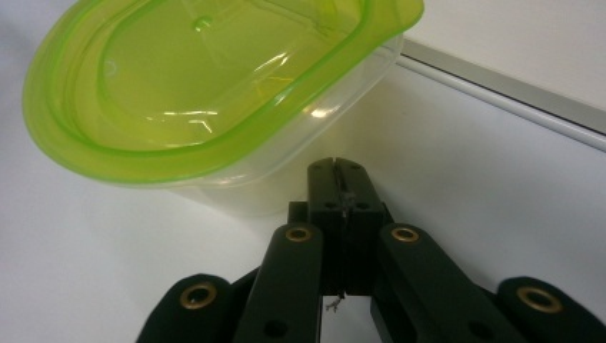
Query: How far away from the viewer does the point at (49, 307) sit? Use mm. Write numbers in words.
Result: one hundred twenty-one millimetres
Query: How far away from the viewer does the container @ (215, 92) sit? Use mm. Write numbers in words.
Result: one hundred fifty-seven millimetres
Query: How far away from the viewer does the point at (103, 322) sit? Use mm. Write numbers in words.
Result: one hundred thirteen millimetres
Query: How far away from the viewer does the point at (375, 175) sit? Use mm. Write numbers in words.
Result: one hundred twenty millimetres
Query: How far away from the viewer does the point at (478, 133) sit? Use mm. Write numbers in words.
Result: one hundred nineteen millimetres
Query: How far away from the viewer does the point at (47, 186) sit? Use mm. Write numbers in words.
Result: one hundred fifty-five millimetres
